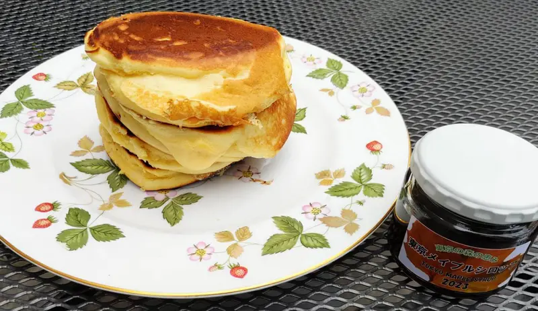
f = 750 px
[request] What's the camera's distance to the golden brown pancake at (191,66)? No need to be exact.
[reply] I'd estimate 37 cm.
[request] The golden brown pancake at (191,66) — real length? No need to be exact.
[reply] It comes to about 10 cm.
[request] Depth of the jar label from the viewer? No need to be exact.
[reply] That's 33 cm.
